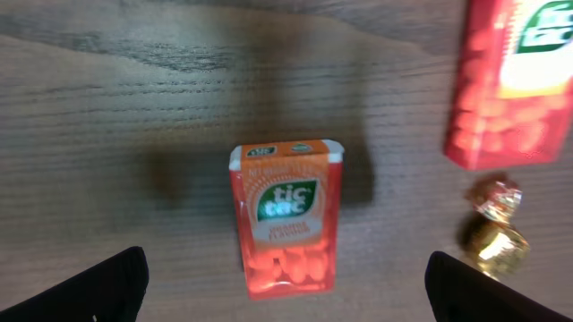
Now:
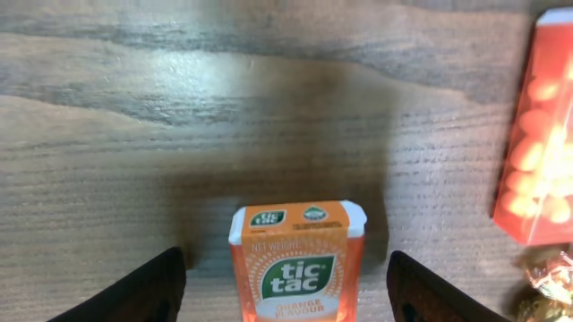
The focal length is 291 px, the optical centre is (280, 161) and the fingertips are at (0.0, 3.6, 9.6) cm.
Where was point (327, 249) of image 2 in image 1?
[311, 174]
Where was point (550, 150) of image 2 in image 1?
[486, 92]
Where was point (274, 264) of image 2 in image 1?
[267, 188]
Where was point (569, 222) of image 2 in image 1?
[503, 152]
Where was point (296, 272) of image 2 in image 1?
[286, 195]
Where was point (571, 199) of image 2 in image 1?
[503, 133]
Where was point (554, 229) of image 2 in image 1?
[492, 158]
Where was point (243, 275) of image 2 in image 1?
[241, 199]
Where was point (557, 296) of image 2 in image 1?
[496, 218]
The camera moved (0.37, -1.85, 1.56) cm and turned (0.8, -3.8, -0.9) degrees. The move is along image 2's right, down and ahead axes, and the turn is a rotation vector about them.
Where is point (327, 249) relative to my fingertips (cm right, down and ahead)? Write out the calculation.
Same point in image 1: (311, 174)
Lens distortion: small
With the camera's turn undone = (311, 174) rotated by (-0.8, 3.8, 0.9) degrees = (330, 179)
Shift in y = 179 - 249 = -70 px
Pixels from centre = 179 - 161 = 18 px
Depth = (focal length × move down - pixels from centre × move ahead) / shift = (291 × (-1.85) - 18 × 1.56) / (-70) = (-538.35 - 28.08) / (-70) = -566.43 / (-70) = 8.1 cm
Right of the camera = (x - centre x) × depth / focal length = (327 - 280) × 8.1 / 291 = 1.3 cm
Down from the camera = (y - centre y) × depth / focal length = (249 - 161) × 8.1 / 291 = 2.4 cm
Offset = (right, down, depth) - fingertips = (1.3, 2.4, 8.1) - (0.0, 3.6, 9.6) = (1.3, -1.2, -1.5) cm
Would the fingertips close on that exact spot? maybe
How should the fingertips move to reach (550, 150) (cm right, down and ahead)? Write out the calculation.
Same point in image 1: (486, 92)
Lens distortion: small
With the camera's turn undone = (486, 92) rotated by (-0.8, 3.8, 0.9) degrees = (517, 96)
Shift in y = 96 - 150 = -54 px
Pixels from centre = 96 - 161 = -65 px
Depth = (focal length × move down - pixels from centre × move ahead) / shift = (291 × (-1.85) - (-65) × 1.56) / (-54) = (-538.35 - (-101.4)) / (-54) = -436.95 / (-54) = 8.1 cm
Right of the camera = (x - centre x) × depth / focal length = (550 - 280) × 8.1 / 291 = 7.5 cm
Down from the camera = (y - centre y) × depth / focal length = (150 - 161) × 8.1 / 291 = -0.3 cm
Offset = (right, down, depth) - fingertips = (7.5, -0.3, 8.1) - (0.0, 3.6, 9.6) = (7.5, -3.9, -1.5) cm
Would the fingertips close on that exact spot? no
